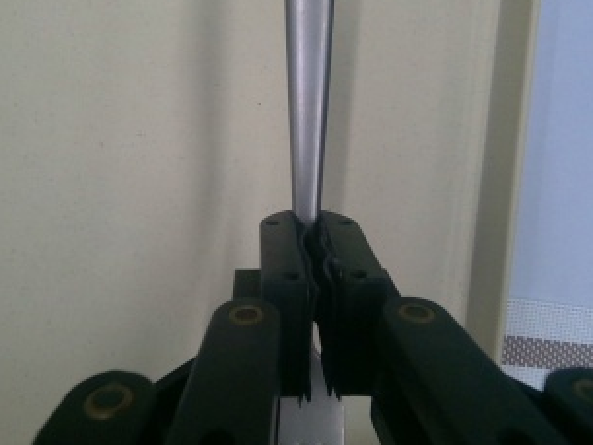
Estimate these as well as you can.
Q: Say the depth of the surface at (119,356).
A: About 0.15 m
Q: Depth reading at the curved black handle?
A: I don't see the curved black handle anywhere in the frame.
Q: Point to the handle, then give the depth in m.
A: (306,103), 0.08 m
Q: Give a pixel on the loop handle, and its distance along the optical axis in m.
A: There isn't a loop handle in this view.
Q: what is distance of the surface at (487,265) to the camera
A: About 0.16 m
